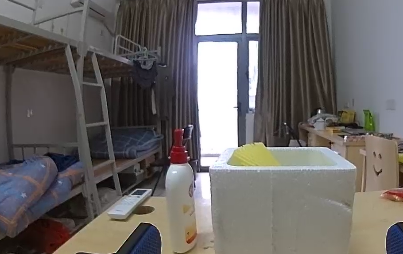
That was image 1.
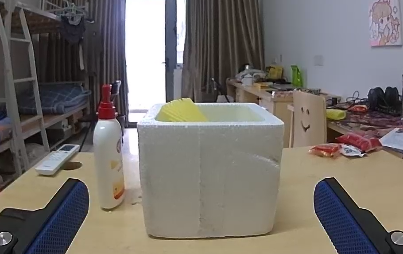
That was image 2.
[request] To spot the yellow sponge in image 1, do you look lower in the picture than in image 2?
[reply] yes
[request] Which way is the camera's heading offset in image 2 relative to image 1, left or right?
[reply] right
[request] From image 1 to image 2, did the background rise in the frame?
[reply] yes
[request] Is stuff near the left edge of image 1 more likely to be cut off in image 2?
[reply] yes
